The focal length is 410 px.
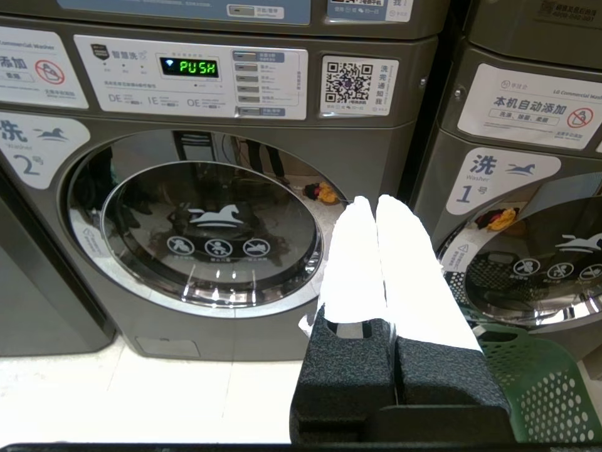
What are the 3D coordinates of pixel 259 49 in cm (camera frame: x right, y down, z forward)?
(-5.0, -21.7, 50.6)

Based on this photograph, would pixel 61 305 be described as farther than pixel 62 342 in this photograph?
No

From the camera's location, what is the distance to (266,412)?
1.148 m

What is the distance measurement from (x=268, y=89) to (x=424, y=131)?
0.933 ft

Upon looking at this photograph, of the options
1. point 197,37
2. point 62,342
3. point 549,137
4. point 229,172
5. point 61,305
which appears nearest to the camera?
point 197,37

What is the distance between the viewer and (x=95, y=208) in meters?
0.751

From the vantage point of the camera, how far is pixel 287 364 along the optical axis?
4.037ft

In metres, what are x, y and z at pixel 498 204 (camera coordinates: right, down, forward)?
(0.337, -0.037, 0.667)

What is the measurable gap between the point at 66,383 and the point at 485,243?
117.9 centimetres

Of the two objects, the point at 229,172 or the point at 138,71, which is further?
the point at 229,172

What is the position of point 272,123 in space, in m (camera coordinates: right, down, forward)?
(-0.040, -0.147, 0.589)

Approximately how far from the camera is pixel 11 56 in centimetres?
53.3

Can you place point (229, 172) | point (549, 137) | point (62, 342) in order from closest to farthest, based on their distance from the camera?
point (549, 137) < point (229, 172) < point (62, 342)

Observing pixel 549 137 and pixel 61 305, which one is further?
pixel 61 305

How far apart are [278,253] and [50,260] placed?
1.682ft

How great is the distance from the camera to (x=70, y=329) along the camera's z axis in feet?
3.698

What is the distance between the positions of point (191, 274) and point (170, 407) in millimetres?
487

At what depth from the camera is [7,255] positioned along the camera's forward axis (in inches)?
34.79

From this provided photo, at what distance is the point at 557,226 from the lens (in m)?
0.709

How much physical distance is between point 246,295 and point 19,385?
0.748m

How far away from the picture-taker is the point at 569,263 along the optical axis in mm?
785

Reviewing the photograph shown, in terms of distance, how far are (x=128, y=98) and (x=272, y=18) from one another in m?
0.226

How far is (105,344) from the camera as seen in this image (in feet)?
4.054
